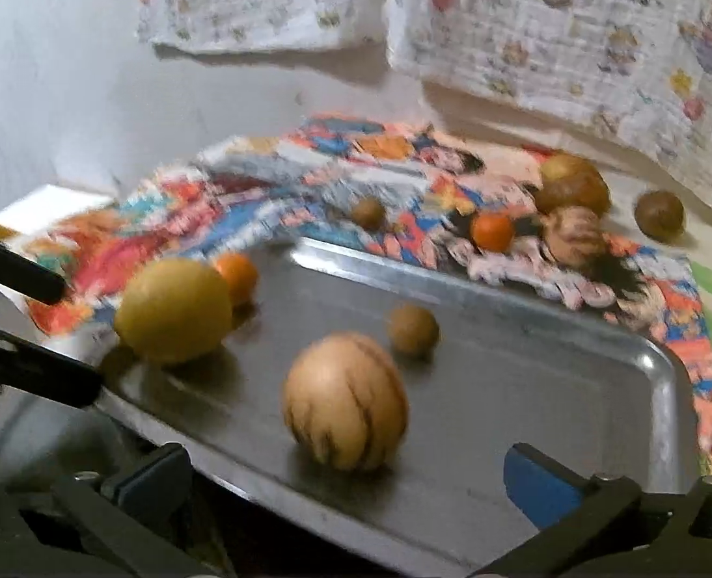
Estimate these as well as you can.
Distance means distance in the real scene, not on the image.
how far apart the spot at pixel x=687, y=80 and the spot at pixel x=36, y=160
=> 60.0 inches
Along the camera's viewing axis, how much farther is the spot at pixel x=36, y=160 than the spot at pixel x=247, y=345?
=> 35.8 inches
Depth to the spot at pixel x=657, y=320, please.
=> 11.9 inches
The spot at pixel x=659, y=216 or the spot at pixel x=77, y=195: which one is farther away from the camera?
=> the spot at pixel x=77, y=195
